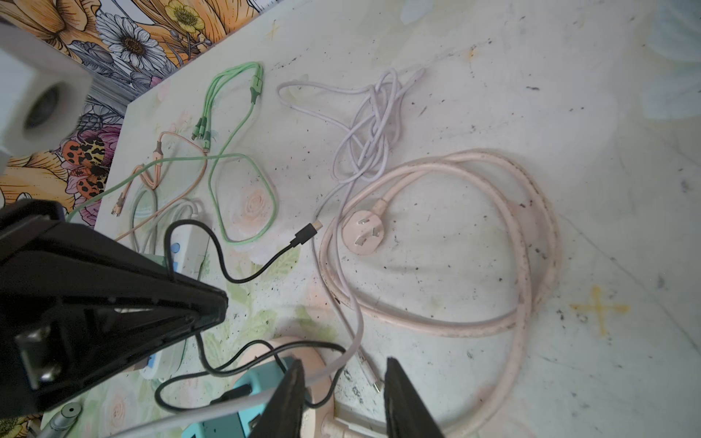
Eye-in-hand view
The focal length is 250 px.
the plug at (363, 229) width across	1.3 in
